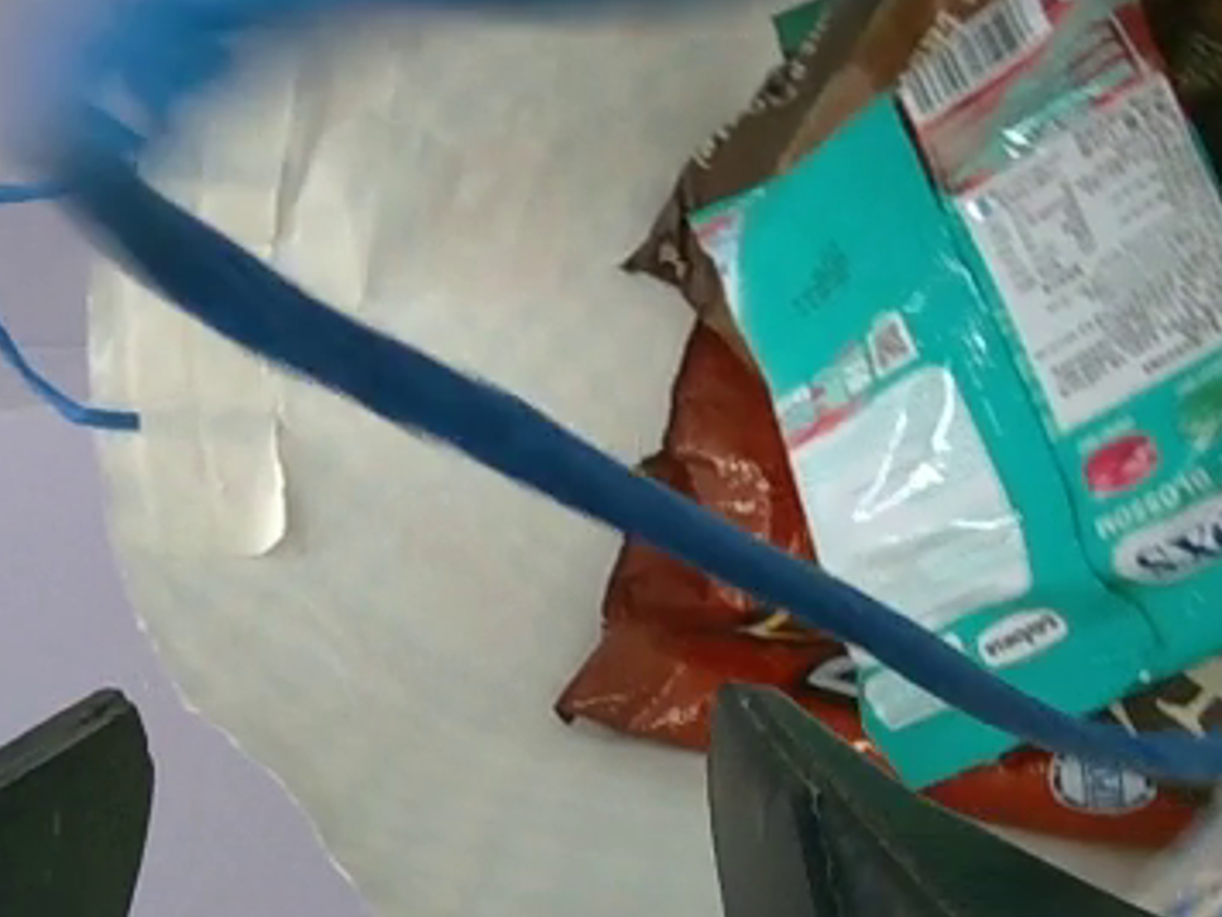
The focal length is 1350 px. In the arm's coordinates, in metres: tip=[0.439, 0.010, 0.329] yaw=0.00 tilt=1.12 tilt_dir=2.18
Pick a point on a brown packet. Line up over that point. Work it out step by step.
Brown packet: at (870, 32)
Going straight down, the gripper lands at: (1188, 607)
Gap right in the picture ≈ -0.084 m
Gap up in the picture ≈ 0.141 m
Picture right, in the arm's axes = (cos(yaw), sin(yaw)) = (cos(0.00), sin(0.00)) = (1.000, 0.000)
Picture up, in the arm's axes = (-sin(yaw), cos(yaw)) = (0.000, 1.000)
Move = gap right * picture right + gap up * picture up = -0.084 * (1.000, 0.000) + 0.141 * (0.000, 1.000) = (-0.084, 0.141) m
Goal = tip + move = (0.439, 0.010) + (-0.084, 0.141) = (0.355, 0.151) m
Distance to move = sqrt((-0.084)^2 + 0.141^2) = 0.164 m
Already lined up (within 0.02 m)? 0.164 >= 0.02, so no
